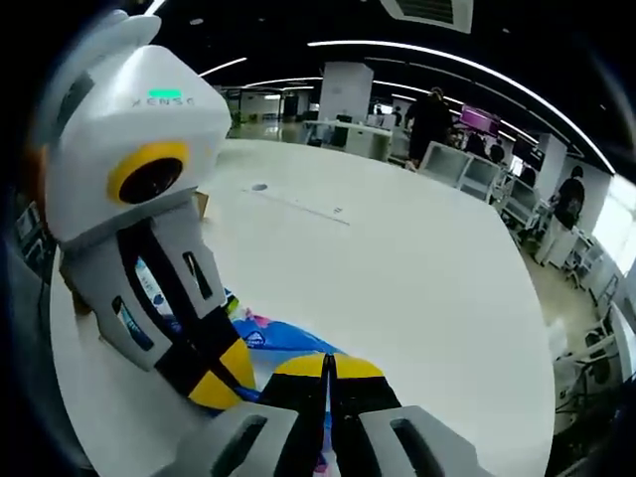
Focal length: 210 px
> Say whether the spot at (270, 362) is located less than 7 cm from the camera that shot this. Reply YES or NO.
NO
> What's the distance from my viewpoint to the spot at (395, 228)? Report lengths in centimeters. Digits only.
39.2
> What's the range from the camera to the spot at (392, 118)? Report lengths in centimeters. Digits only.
435.1
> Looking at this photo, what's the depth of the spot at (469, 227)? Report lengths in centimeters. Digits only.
45.9
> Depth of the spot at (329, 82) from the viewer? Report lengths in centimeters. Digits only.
409.1
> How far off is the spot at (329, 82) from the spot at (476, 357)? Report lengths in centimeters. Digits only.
602.6
